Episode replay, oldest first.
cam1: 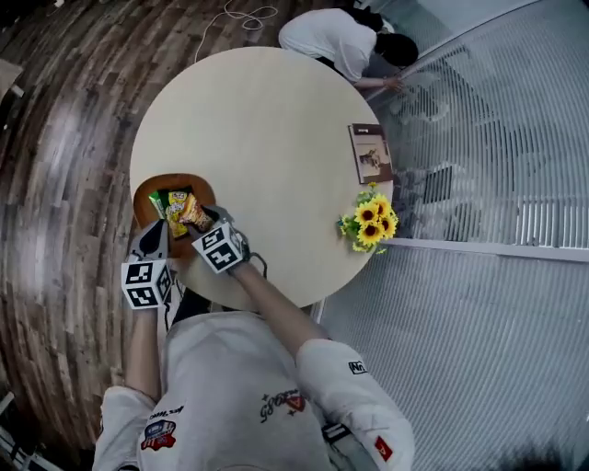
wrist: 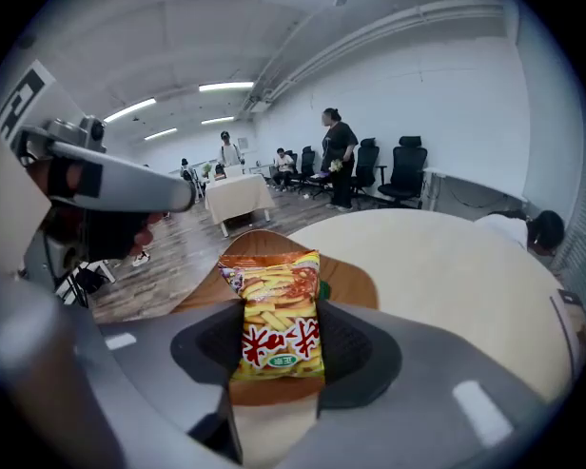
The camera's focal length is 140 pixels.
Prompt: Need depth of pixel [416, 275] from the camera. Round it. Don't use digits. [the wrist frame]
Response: nine inches

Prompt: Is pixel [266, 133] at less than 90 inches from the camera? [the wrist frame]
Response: no

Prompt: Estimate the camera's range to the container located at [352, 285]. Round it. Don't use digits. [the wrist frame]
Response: six inches

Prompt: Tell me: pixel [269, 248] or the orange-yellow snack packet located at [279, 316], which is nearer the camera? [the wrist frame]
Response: the orange-yellow snack packet located at [279, 316]

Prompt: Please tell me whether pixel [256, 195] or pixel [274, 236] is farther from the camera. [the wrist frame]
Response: pixel [256, 195]

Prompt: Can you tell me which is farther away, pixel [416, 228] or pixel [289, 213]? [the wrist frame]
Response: pixel [289, 213]

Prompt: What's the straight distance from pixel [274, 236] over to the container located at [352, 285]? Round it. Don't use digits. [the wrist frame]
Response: six inches

